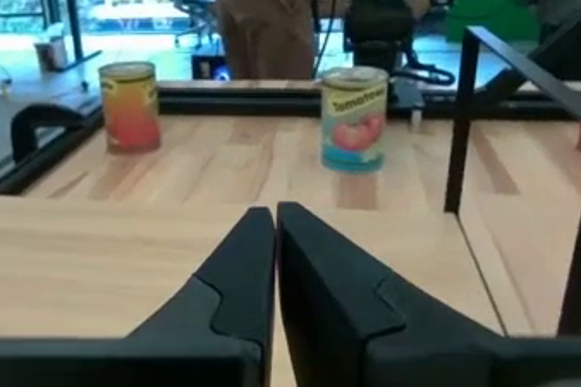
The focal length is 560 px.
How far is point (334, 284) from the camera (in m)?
0.072
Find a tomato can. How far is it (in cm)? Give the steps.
Position in the image: (129, 81)
Edges: (126, 63), (136, 152)
Span in the image = √((136 - 126)² + (152 - 63)²) = 90 px
Physical span ≈ 10.5 cm
Depth = focal length × physical span / span in the image = 560 × 10.5 / 90 = 65.3 cm
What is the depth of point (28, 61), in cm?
447.5
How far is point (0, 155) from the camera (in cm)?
292.4
